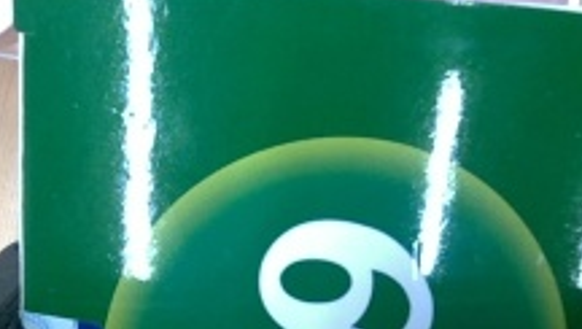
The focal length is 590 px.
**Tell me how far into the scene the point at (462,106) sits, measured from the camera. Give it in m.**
0.071

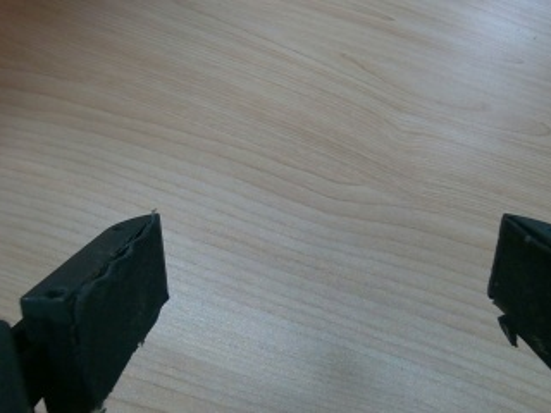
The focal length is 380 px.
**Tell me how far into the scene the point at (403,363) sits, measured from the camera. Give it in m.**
0.153

